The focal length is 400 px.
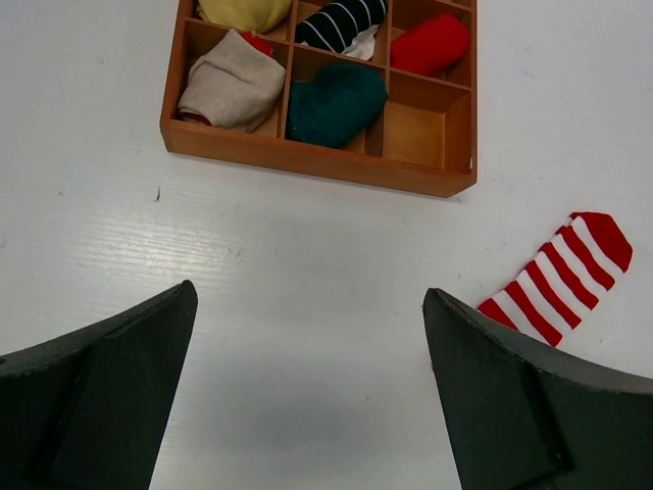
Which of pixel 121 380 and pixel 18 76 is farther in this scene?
pixel 18 76

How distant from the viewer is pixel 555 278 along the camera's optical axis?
1.338 feet

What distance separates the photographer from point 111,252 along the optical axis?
0.31m

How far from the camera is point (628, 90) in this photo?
18.98 inches

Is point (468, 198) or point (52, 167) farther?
point (468, 198)

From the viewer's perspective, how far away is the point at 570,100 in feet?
1.49

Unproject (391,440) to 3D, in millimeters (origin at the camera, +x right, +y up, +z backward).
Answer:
(57, -165, -340)

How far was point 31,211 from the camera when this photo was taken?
29.6cm

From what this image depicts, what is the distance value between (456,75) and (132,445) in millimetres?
397

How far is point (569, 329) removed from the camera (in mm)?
399

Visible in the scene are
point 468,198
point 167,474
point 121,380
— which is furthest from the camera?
point 468,198

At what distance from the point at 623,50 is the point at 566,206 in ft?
0.78

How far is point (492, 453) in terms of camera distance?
8.9cm

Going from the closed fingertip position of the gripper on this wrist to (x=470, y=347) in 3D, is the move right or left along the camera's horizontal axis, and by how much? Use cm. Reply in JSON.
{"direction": "right", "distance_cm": 4.3}

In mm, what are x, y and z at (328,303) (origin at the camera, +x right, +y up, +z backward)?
(3, -48, -343)

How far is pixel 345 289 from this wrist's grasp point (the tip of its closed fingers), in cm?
20.2

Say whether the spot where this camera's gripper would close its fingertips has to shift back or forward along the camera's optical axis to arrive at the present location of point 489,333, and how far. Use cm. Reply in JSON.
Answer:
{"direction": "back", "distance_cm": 5.0}

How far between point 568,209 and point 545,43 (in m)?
0.20

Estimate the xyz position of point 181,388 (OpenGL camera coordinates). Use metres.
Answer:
(-0.110, -0.108, -0.304)

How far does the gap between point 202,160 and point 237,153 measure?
1.37 inches

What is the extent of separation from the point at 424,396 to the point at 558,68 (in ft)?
1.31

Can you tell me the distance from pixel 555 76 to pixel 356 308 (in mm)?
362

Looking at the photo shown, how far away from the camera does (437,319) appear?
13.3 cm

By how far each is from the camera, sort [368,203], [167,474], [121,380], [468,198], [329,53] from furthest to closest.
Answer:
[468,198] > [368,203] > [329,53] > [167,474] > [121,380]

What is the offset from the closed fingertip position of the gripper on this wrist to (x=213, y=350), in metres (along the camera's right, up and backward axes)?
(-0.082, -0.063, -0.165)

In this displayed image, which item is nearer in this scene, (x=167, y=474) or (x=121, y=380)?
(x=121, y=380)

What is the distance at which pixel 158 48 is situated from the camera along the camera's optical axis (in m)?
0.34
